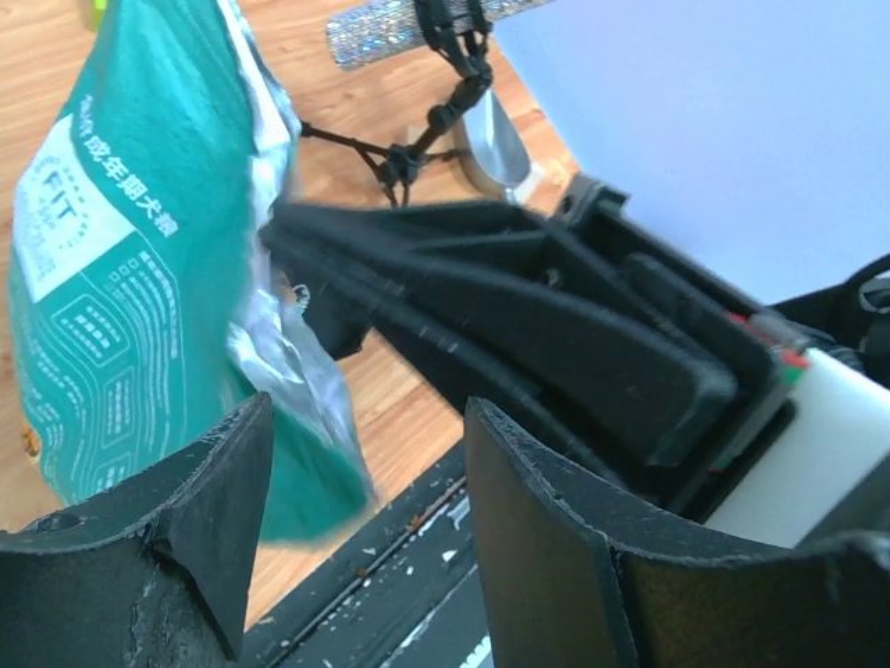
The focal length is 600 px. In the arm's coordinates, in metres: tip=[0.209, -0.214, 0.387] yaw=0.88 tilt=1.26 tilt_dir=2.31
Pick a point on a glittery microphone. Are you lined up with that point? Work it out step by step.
Glittery microphone: at (373, 31)
Spot straight below the gripper: (177, 506)
Gap right in the picture ≈ 0.069 m
Gap up in the picture ≈ 0.307 m
Picture right, in the arm's axes = (cos(yaw), sin(yaw)) = (cos(0.88), sin(0.88)) = (0.637, 0.771)
Picture up, in the arm's axes = (-sin(yaw), cos(yaw)) = (-0.771, 0.637)
Move = gap right × picture right + gap up × picture up = 0.069 × (0.637, 0.771) + 0.307 × (-0.771, 0.637) = (-0.193, 0.249) m
New position = tip + move = (0.209, -0.214) + (-0.193, 0.249) = (0.016, 0.035) m
Length of the move = √((-0.193)² + 0.249²) = 0.315 m
Lined up (within 0.02 m)? 0.315 ≥ 0.02, so no
